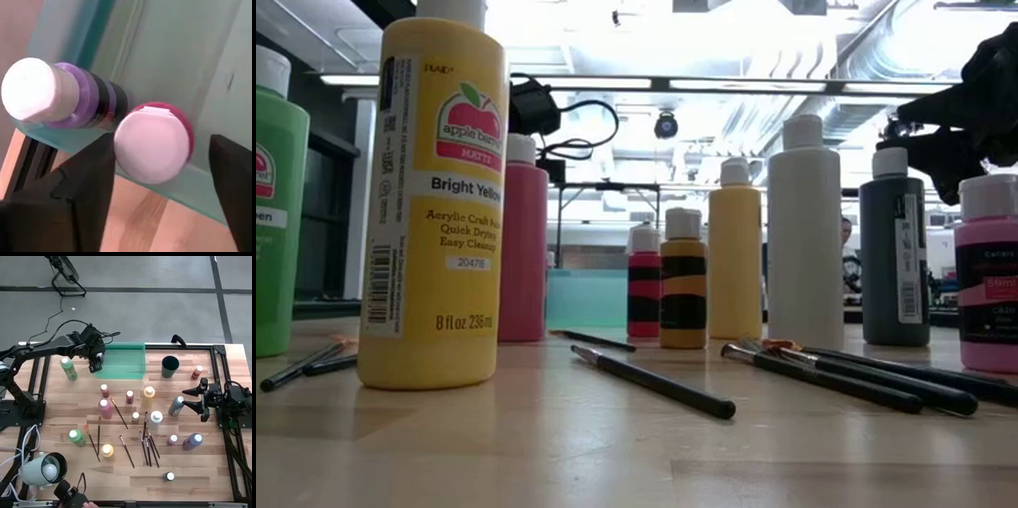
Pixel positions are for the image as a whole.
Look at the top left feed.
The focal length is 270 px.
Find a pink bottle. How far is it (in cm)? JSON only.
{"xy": [154, 141], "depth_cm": 8.9}
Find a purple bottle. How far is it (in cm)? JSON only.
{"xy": [51, 97], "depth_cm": 10.6}
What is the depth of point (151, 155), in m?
0.089
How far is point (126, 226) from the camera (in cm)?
19.3
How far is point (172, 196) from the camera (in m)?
0.183
